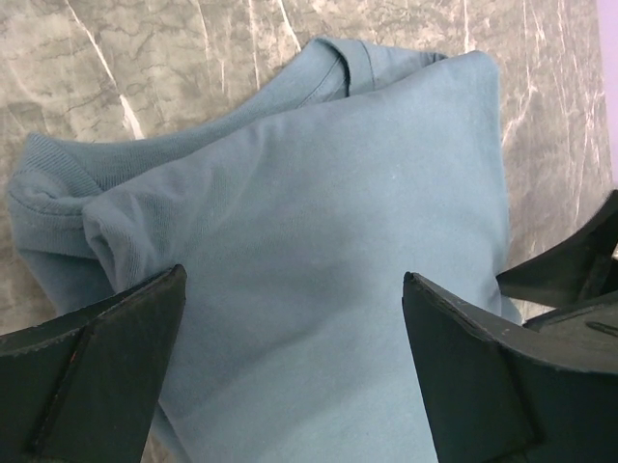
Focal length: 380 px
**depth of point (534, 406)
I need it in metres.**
0.062 metres.

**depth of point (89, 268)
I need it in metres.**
0.135 metres.

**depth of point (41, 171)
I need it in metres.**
0.127 metres.

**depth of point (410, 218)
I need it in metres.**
0.225 metres.

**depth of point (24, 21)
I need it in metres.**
0.130 metres.

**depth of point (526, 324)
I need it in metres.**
0.229 metres.

